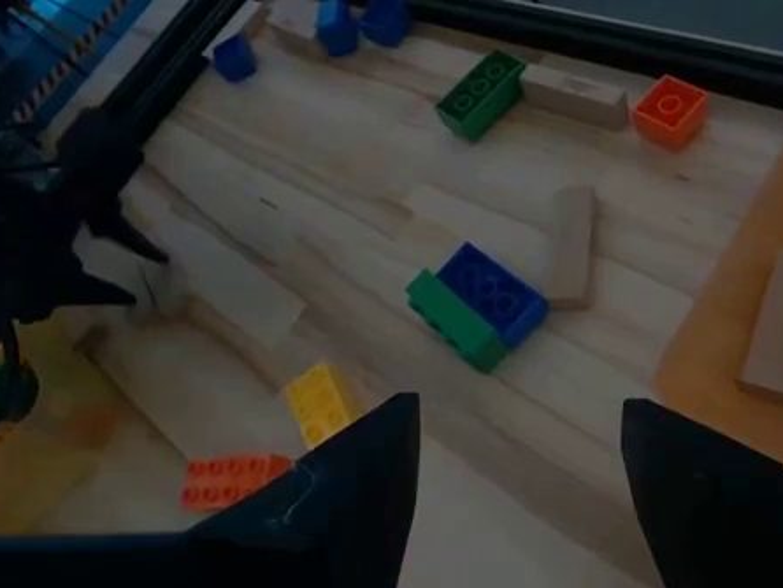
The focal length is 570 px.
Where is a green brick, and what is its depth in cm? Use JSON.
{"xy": [439, 306], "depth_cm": 33.0}
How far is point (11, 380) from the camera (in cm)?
38.8
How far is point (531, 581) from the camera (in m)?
0.286
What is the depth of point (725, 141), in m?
0.343
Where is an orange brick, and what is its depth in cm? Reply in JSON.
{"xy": [669, 113], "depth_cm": 33.7}
